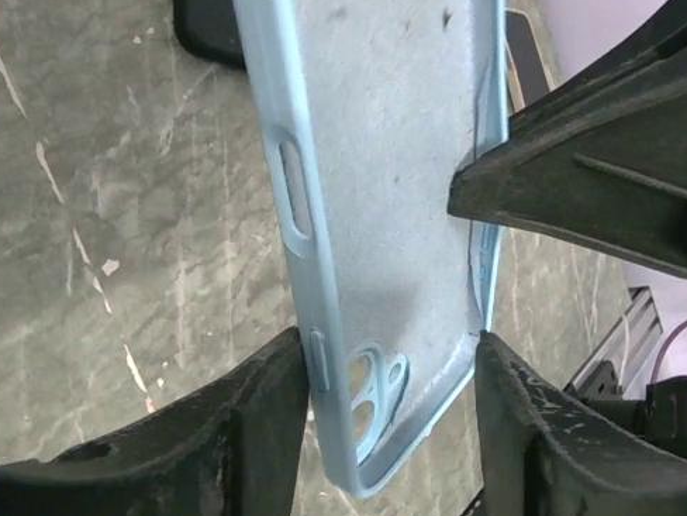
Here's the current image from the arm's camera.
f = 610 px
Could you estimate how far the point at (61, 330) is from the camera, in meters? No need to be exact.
0.28m from the camera.
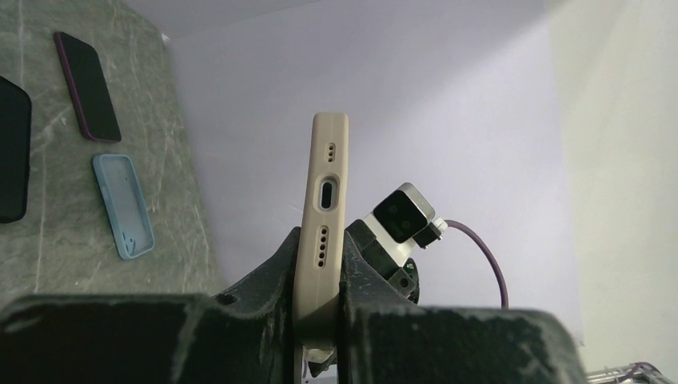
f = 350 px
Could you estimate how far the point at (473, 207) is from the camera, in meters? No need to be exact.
0.84m from the camera.
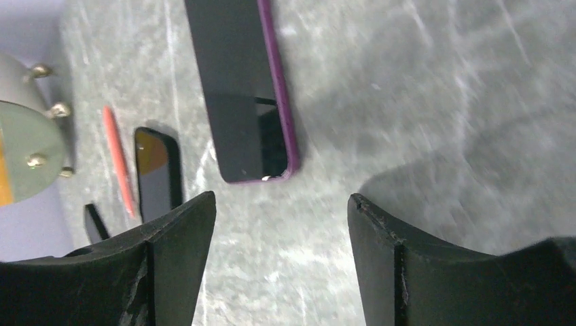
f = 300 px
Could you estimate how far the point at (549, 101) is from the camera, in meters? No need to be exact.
0.10m from the camera.
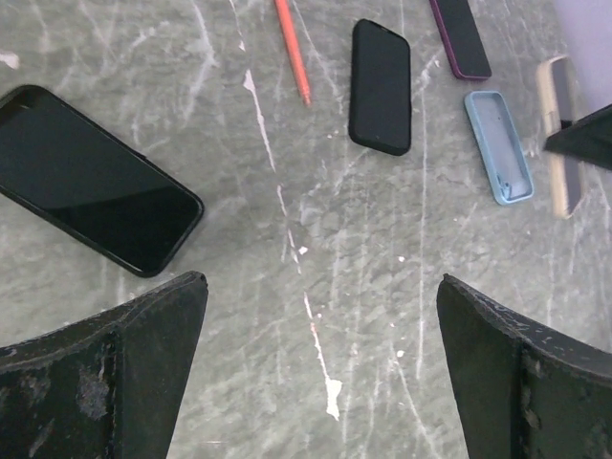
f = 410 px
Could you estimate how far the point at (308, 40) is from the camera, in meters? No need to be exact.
0.43m from the camera.
